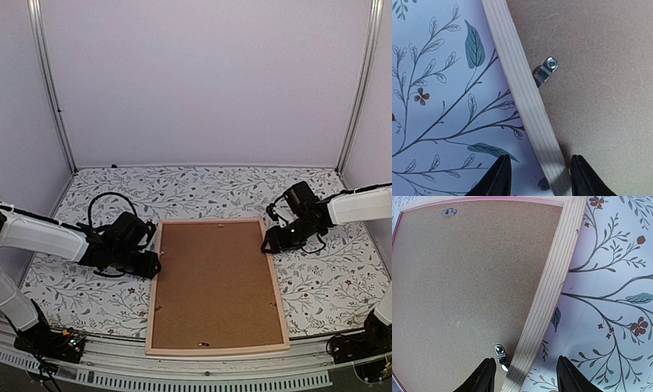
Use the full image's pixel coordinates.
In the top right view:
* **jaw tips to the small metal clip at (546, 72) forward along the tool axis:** 33 millimeters
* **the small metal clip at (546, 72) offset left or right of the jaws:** 3 millimeters to the right
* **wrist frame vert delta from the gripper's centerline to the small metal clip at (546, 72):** 46 millimeters up
